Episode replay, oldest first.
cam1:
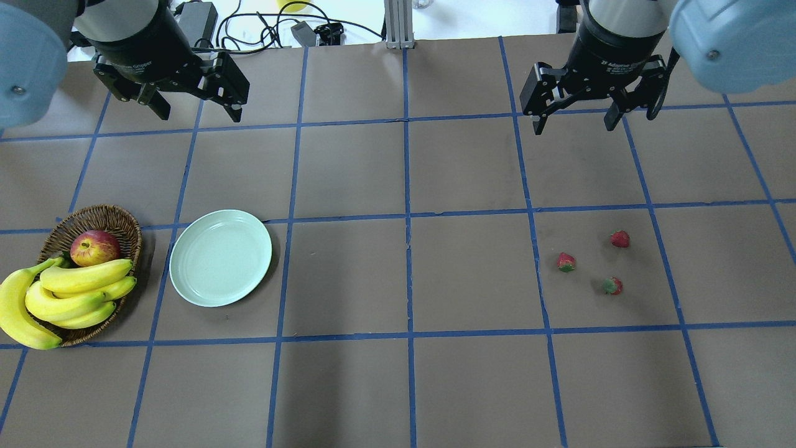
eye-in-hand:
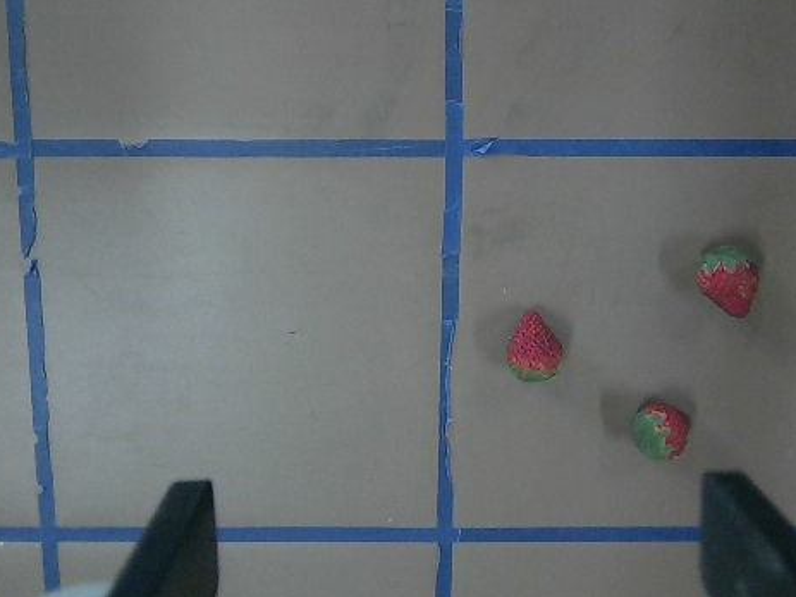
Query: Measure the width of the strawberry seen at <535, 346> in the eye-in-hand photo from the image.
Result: About 31 mm, judging by the image.
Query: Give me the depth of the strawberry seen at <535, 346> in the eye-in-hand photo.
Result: Depth: 446 mm.
